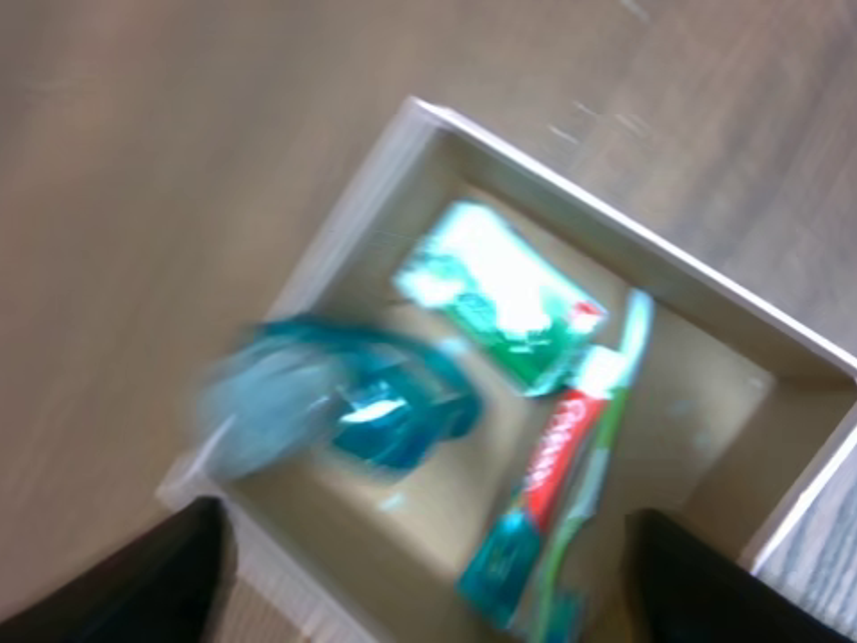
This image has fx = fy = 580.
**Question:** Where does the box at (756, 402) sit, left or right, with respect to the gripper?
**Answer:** right

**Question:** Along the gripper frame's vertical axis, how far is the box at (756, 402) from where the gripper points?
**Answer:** 81 mm down

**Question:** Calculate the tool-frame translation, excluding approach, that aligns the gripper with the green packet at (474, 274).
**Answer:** 23 mm to the right, 30 mm down

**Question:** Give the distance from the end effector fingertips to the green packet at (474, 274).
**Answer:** approximately 195 mm

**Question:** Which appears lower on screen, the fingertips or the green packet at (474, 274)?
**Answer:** the fingertips

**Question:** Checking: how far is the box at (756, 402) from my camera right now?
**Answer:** approximately 272 mm

